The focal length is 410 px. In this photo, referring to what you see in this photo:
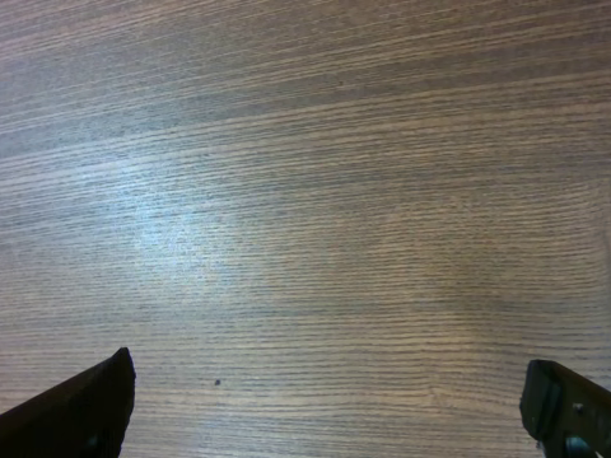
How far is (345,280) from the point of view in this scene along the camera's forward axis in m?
0.197

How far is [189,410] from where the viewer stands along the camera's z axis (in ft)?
0.738

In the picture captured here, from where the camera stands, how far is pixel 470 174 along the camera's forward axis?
0.585 ft

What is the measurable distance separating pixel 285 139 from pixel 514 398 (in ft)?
0.524

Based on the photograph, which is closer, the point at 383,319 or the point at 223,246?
the point at 383,319

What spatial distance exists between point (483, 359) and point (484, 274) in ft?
0.127

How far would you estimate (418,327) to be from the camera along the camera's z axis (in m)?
0.188

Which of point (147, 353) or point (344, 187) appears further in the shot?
point (147, 353)

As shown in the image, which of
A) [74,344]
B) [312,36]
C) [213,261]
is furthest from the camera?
[74,344]

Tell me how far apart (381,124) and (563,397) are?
0.139m

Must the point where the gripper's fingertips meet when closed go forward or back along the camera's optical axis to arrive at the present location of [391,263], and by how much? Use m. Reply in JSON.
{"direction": "forward", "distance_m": 0.095}

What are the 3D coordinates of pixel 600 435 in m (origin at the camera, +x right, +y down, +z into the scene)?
(0.051, 0.036, 0.067)

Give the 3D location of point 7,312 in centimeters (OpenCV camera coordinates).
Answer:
(-17.7, 5.0, 25.7)

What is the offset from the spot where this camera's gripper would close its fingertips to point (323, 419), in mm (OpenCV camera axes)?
(3, 59, 109)

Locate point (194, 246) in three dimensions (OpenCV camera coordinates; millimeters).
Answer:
(-57, 9, 219)

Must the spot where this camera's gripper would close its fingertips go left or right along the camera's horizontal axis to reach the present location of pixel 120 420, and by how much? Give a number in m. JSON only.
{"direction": "left", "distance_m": 0.046}

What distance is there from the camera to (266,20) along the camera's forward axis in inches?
7.98

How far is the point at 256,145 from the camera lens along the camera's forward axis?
20.7cm

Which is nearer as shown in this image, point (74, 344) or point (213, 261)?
point (213, 261)

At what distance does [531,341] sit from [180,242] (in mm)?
176

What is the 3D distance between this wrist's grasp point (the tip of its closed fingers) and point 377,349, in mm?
105

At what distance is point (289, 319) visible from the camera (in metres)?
0.206

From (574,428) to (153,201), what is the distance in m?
0.207

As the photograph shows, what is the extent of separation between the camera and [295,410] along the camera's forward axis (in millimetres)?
207

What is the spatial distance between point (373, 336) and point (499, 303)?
0.059 meters

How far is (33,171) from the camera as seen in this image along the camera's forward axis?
0.810 ft

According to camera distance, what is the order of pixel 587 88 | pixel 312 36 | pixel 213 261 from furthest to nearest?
1. pixel 213 261
2. pixel 312 36
3. pixel 587 88
